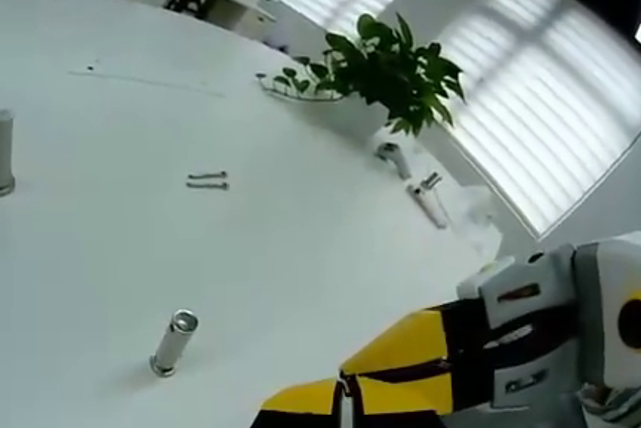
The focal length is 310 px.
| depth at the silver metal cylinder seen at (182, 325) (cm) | 13.5 |
